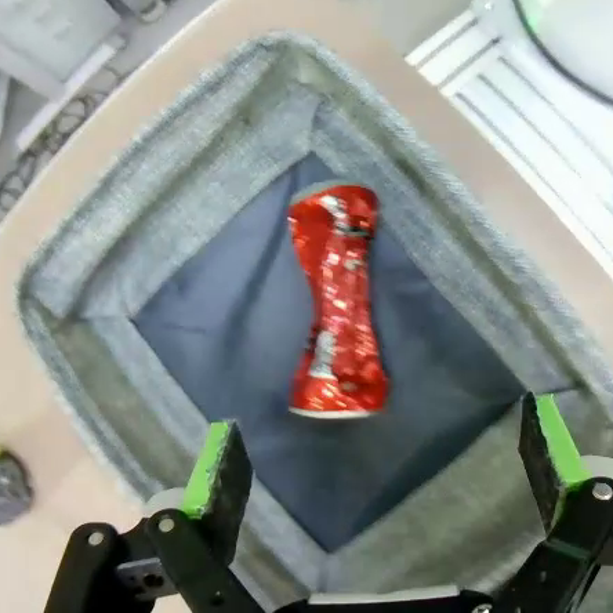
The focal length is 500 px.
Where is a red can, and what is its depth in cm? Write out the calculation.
Position in the image: (337, 303)
Edge pixels: (336, 185), (339, 417)
Apparent size = √((339 − 336)² + (417 − 185)²) = 232 px
Physical size ≈ 11.8 cm
Depth = focal length × physical size / apparent size = 500 × 11.8 / 232 = 25.4 cm
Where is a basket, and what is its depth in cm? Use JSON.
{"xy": [84, 274], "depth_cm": 26.6}
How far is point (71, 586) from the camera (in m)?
0.073
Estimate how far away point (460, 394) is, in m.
0.288
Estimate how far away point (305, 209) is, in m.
0.261
